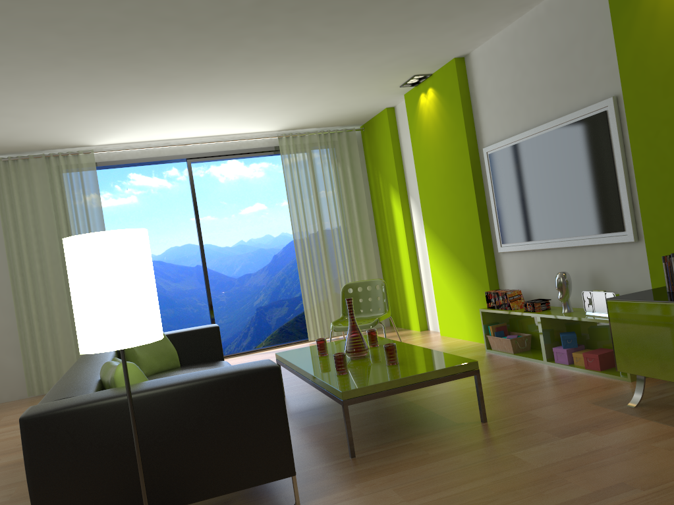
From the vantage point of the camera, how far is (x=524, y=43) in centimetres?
449

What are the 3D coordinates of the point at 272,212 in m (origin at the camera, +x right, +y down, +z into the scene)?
(-1.47, -0.90, 13.31)

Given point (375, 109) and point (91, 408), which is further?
point (375, 109)

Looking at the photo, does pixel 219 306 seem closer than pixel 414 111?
No

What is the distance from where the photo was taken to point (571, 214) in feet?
13.9

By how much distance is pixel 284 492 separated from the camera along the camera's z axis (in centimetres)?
269

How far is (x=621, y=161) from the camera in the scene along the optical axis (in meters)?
3.73

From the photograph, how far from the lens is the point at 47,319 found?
6300 mm

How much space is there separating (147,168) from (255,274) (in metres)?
3.30

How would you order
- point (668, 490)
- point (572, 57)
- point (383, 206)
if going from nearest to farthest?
point (668, 490), point (572, 57), point (383, 206)

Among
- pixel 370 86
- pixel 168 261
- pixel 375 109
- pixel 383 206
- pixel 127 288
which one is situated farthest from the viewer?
pixel 168 261

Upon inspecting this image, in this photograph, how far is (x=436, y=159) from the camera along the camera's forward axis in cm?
585

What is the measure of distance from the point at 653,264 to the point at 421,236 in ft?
10.7

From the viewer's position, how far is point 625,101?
3.54 m

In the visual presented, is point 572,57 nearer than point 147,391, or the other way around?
point 147,391

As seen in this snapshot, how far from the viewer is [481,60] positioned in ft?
16.6

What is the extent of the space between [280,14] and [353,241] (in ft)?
12.9

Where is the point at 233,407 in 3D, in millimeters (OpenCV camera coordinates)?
(-426, 638, 2408)

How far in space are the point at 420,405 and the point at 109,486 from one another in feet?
6.78

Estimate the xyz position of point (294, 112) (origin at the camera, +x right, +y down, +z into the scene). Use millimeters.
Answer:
(-461, -1526, 6386)

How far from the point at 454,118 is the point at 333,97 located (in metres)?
1.31

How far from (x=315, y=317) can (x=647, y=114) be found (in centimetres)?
464

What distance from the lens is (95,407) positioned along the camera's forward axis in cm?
225
